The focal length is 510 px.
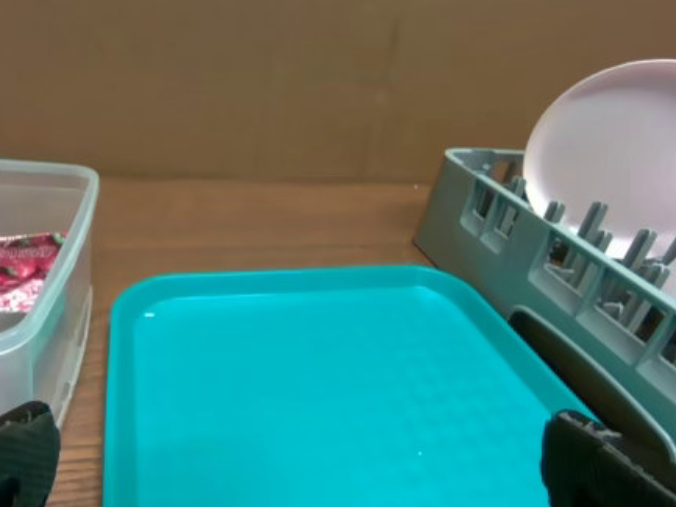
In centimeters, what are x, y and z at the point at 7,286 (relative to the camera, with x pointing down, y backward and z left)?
(2.1, -30.9, 21.3)

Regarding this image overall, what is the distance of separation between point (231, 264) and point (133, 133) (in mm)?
222

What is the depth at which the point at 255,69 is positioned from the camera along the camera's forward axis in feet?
1.84

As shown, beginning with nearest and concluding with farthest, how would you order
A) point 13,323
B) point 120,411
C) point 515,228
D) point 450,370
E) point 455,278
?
point 120,411, point 13,323, point 450,370, point 515,228, point 455,278

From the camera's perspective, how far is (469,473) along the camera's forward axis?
304mm

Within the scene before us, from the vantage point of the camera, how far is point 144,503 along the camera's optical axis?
0.813 feet

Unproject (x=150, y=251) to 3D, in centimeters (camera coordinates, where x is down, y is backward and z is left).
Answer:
(-0.1, -44.9, 17.0)

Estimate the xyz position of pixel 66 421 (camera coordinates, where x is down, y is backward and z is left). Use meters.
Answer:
(0.097, -0.281, 0.157)

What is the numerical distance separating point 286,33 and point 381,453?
447 mm

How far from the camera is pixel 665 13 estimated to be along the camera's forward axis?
0.70m

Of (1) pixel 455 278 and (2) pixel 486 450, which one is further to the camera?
(1) pixel 455 278

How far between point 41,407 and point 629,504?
96mm

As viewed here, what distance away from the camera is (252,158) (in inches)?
24.29

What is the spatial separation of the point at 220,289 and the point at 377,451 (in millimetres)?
179

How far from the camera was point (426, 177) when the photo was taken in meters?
0.71

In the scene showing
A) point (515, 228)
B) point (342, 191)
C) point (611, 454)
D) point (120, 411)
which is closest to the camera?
point (611, 454)

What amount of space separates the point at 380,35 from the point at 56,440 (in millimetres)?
582

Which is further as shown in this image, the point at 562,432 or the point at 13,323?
the point at 13,323

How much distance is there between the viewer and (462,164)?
1.643 ft

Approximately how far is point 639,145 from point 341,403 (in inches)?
14.09

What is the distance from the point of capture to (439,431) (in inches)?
12.92

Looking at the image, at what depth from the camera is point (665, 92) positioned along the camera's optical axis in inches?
17.29

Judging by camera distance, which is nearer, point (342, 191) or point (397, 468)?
point (397, 468)
